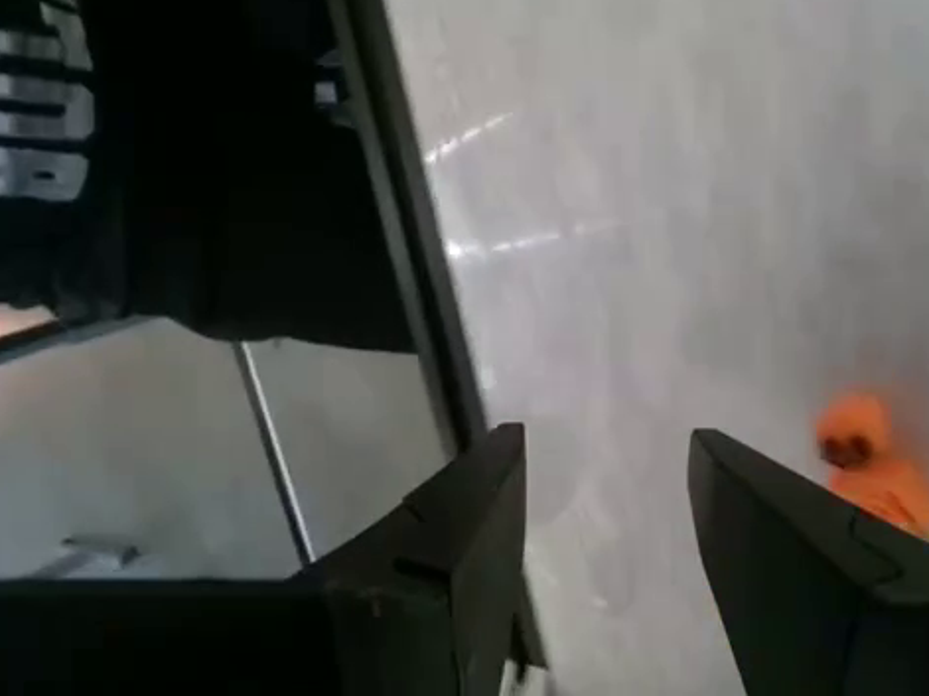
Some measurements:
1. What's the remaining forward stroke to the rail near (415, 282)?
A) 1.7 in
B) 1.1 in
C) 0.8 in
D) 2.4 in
D)
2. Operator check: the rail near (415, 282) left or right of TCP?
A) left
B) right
A)
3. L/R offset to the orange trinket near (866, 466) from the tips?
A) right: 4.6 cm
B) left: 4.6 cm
A)
